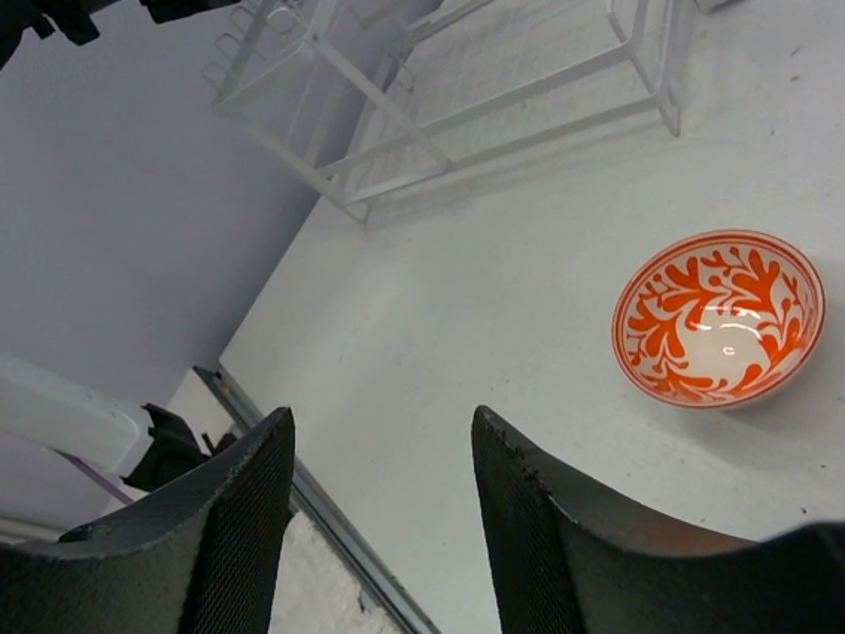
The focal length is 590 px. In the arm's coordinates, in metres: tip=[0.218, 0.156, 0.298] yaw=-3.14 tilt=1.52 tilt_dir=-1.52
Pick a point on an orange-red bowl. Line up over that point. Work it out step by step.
Orange-red bowl: pixel (717, 318)
Going straight down, the gripper lands at: (735, 585)
Gap right in the picture ≈ 0.043 m (measured parallel to the ground, though from here the point appears left of the landing spot)
Gap up in the picture ≈ 0.152 m
Picture right, in the arm's axes = (cos(yaw), sin(yaw)) = (cos(-3.14), sin(-3.14)) = (-1.000, -0.002)
Picture up, in the arm's axes = (-sin(yaw), cos(yaw)) = (0.002, -1.000)
Move = gap right × picture right + gap up × picture up = 0.043 × (-1.000, -0.002) + 0.152 × (0.002, -1.000) = (-0.043, -0.152) m
Target = tip + move = (0.218, 0.156) + (-0.043, -0.152) = (0.175, 0.004) m
Length of the move = √((-0.043)² + (-0.152)²) = 0.158 m
Lined up before moving (within 0.02 m)? 0.158 ≥ 0.02, so no
